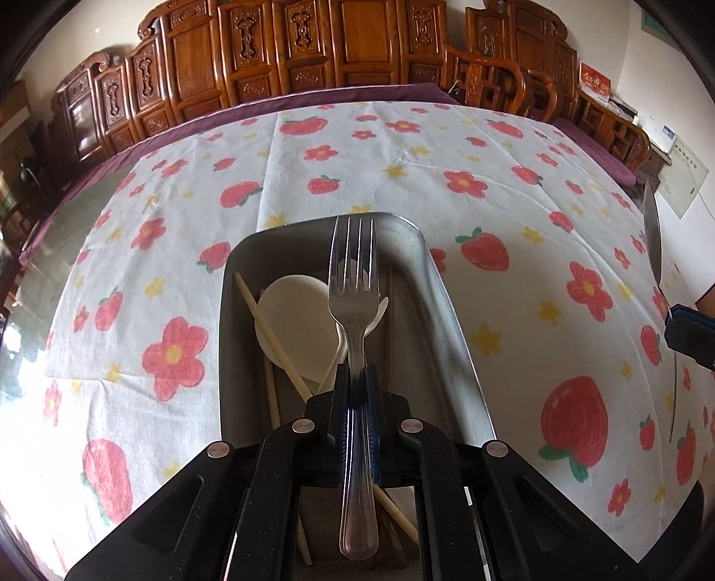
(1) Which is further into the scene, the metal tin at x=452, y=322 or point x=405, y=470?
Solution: metal tin at x=452, y=322
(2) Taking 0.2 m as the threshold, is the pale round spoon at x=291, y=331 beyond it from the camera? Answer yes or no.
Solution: No
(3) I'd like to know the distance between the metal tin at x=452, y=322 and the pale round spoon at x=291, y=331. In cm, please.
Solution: 8.9
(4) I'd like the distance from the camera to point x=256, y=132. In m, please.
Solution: 0.377
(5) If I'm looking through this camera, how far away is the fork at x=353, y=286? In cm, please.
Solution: 15.5
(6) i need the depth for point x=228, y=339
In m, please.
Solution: 0.133
